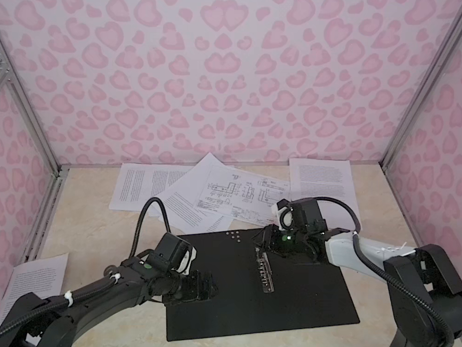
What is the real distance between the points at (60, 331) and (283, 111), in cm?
91.0
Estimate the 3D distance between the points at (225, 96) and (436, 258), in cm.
72.8
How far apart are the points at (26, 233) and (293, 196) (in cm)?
86.8
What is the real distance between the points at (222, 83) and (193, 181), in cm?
33.3
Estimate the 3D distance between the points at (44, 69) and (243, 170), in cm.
69.1
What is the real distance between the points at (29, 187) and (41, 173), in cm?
9.1
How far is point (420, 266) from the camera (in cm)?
54.3
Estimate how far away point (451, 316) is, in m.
0.49
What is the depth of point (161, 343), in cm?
85.0
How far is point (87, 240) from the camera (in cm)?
104.6
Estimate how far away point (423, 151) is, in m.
1.07
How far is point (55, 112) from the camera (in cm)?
109.9
